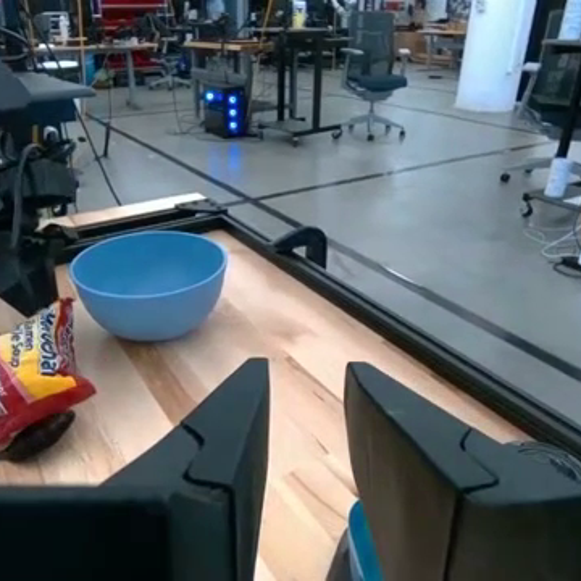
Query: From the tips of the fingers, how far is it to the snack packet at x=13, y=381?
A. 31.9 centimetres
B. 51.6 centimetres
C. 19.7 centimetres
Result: A
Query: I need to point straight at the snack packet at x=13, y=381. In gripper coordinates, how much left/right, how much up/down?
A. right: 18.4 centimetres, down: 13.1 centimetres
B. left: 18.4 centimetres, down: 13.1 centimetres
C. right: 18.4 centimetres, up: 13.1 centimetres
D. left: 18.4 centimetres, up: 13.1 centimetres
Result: B
